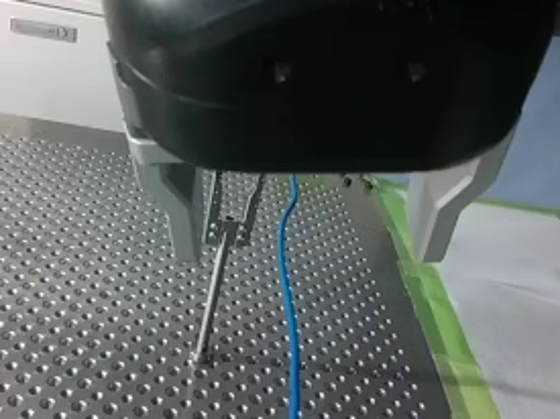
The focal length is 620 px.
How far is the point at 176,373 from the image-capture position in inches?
17.83

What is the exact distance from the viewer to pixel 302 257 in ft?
2.055

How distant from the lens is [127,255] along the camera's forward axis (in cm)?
56.0

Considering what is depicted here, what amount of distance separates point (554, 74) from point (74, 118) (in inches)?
36.80

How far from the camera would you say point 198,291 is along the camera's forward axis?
1.772 feet

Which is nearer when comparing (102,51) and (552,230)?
(552,230)

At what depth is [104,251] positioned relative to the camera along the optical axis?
0.559 metres

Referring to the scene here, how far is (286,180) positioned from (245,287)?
0.245m

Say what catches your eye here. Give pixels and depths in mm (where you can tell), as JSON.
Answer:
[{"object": "cable", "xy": [290, 300]}, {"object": "thin post", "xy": [212, 293], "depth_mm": 437}]

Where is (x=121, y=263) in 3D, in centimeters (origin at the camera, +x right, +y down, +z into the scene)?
(-14.2, 4.8, 54.9)

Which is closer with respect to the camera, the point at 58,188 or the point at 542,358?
the point at 542,358

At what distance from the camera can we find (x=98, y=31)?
117.2 centimetres

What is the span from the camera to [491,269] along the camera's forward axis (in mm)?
708

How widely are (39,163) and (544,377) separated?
549 millimetres

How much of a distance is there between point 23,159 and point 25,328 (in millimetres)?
275

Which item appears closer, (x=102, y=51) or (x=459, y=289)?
(x=459, y=289)

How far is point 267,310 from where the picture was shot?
1.761 ft

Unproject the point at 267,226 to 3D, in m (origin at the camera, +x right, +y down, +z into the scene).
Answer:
(-0.013, 0.019, 0.663)
